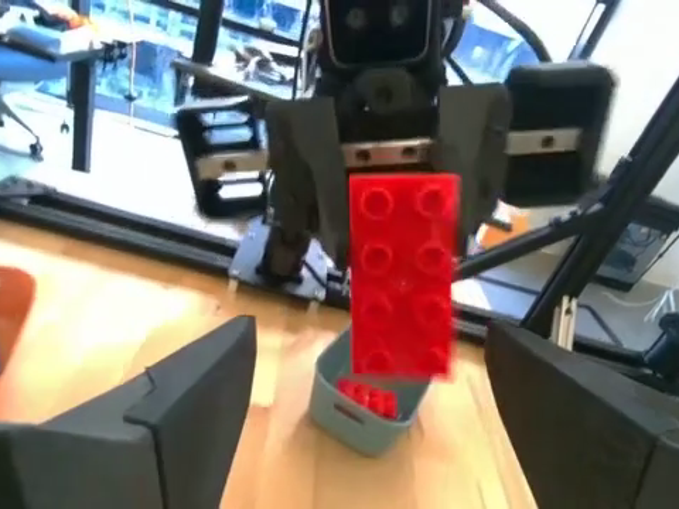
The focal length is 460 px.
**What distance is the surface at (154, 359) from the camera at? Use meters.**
0.45

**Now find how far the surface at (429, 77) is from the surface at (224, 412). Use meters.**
0.18

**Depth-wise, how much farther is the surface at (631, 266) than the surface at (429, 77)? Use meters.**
2.94

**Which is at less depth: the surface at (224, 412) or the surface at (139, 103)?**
surface at (224, 412)

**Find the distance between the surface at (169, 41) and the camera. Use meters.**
3.02

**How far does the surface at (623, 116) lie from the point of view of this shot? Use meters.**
2.92

